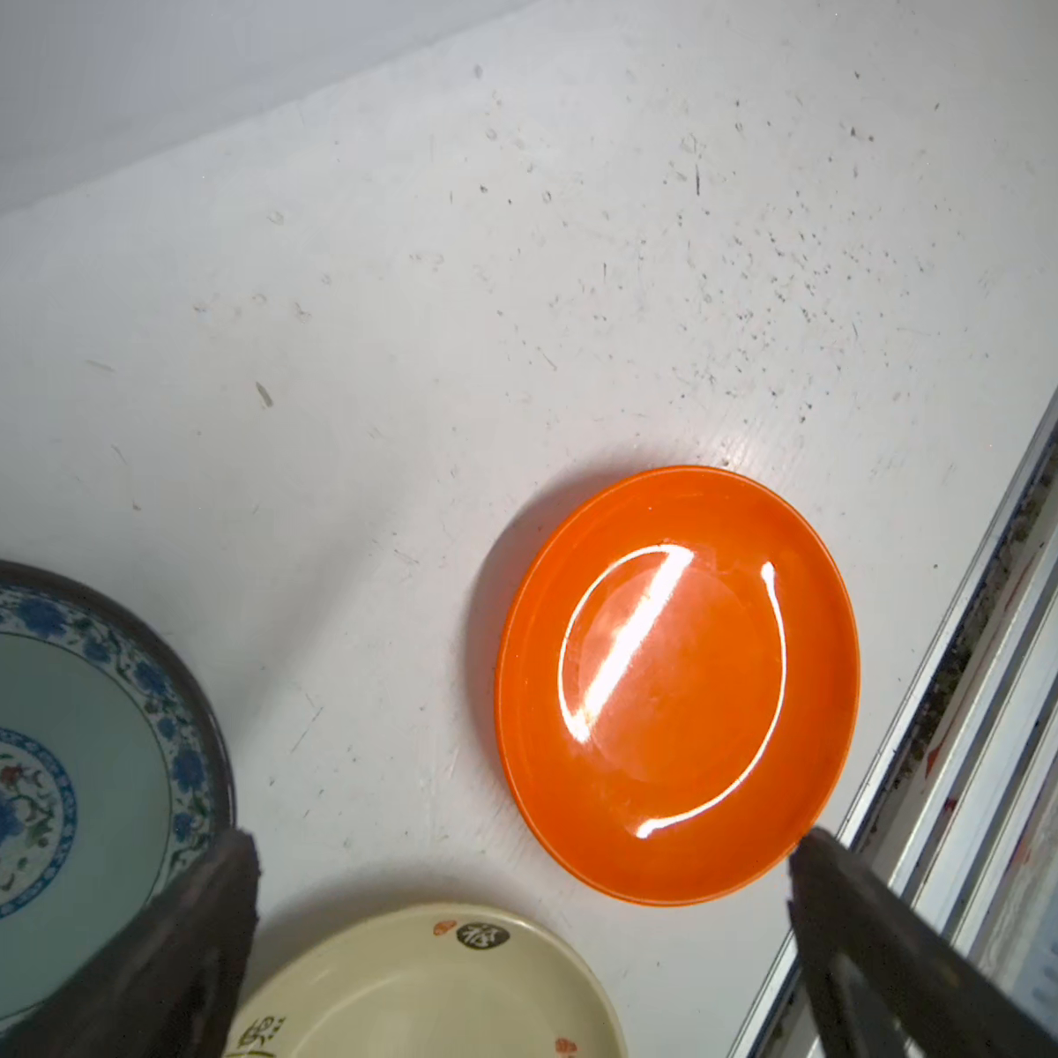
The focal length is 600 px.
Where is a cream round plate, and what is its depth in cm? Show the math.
Location: (422, 990)
Edges: (267, 979), (597, 979)
Size in the image = 597 − 267 = 330 px
True size ≈ 10.9 cm
Depth = focal length × true size ÷ size in the image = 600 × 10.9 ÷ 330 = 19.8 cm
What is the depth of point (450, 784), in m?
0.21
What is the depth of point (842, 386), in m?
0.26
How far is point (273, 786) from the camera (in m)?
0.20
